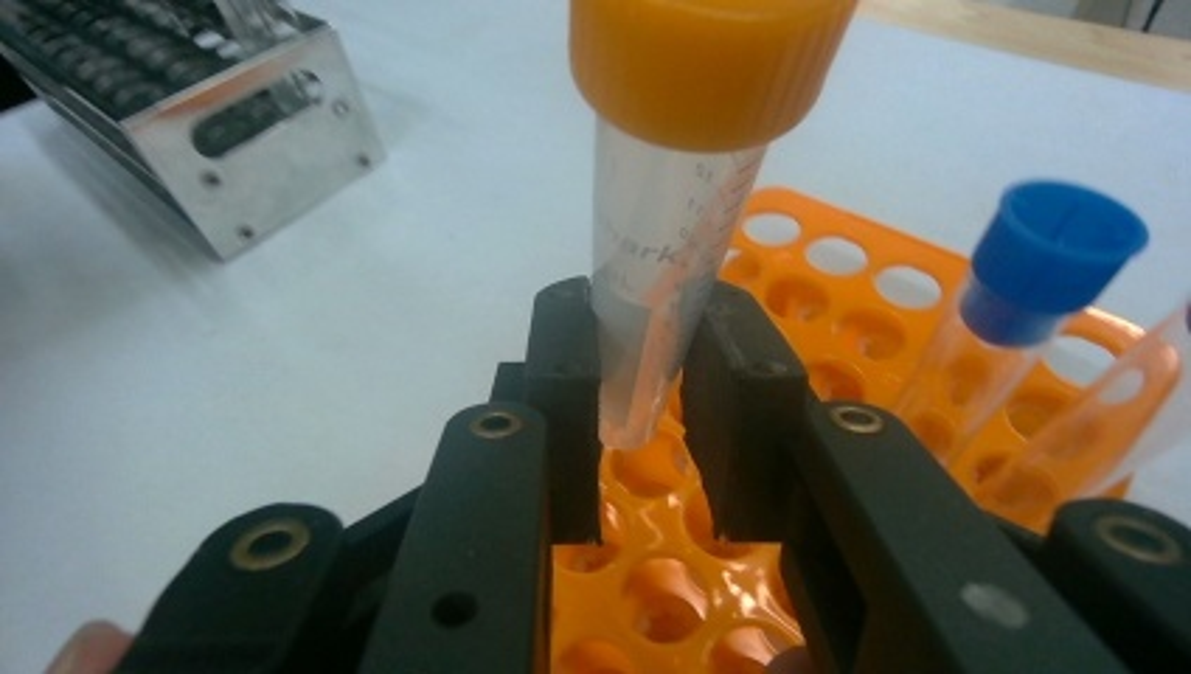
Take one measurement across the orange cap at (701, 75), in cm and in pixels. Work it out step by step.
Physical size ~ 2.2 cm
Edges: (574, 75), (824, 75)
Size in pixels = 824 - 574 = 250 px
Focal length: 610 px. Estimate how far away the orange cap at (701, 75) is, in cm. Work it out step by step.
Depth = focal length * physical size / size in pixels = 610 * 2.2 / 250 = 5.4 cm
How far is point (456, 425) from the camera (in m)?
0.073
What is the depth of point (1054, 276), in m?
0.075
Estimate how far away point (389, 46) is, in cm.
42.7
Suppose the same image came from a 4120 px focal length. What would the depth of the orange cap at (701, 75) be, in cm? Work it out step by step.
Depth = focal length * physical size / size in pixels = 4120 * 2.2 / 250 = 36.3 cm
